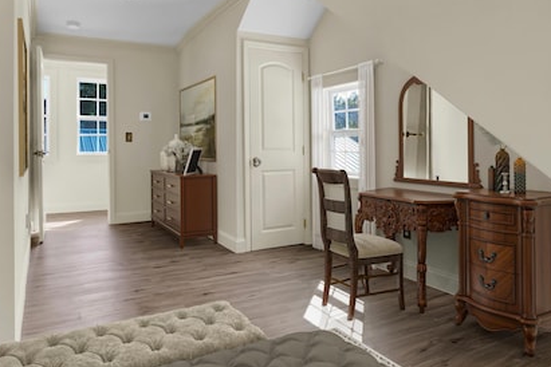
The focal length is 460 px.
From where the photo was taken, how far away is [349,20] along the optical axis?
217 cm

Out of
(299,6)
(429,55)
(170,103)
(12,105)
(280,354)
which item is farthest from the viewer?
(170,103)

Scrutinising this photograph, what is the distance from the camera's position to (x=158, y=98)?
7.00m

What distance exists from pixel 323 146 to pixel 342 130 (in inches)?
13.7

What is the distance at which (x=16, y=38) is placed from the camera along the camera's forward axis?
2.47 m

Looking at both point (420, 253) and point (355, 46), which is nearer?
point (420, 253)

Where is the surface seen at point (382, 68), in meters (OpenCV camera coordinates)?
(0.95, -1.01, 3.93)

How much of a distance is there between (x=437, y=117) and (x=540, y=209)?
4.17ft

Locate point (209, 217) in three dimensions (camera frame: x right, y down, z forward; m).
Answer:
(-0.76, 0.40, 5.48)

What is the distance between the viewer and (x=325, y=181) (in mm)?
3124

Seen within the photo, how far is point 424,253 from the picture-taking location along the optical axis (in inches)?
119

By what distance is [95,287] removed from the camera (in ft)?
12.7

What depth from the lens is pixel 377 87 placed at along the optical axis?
4.02m

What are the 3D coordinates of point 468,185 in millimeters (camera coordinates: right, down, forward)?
(1387, 13, 3206)

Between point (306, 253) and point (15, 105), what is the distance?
3123 mm

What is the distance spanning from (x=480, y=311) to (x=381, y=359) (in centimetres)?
71

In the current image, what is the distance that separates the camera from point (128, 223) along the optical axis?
272 inches

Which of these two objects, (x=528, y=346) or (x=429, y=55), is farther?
(x=528, y=346)

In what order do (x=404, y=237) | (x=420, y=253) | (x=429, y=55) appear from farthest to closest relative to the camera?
(x=404, y=237), (x=420, y=253), (x=429, y=55)

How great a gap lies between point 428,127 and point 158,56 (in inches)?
187

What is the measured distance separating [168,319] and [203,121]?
437 cm

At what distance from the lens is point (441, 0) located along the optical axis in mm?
1678

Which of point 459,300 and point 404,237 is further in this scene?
point 404,237
